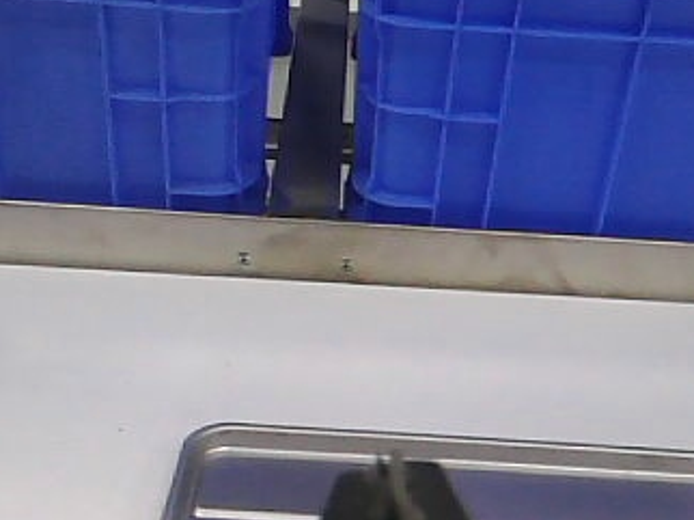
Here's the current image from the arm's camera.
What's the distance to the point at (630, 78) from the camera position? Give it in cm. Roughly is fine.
54 centimeters.
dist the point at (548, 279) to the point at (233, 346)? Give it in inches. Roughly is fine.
7 inches.
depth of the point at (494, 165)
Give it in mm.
569 millimeters.
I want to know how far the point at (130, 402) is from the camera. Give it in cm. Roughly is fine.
48 centimeters.
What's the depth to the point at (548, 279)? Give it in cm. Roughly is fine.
59 centimeters.
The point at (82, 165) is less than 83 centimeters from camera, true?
Yes.
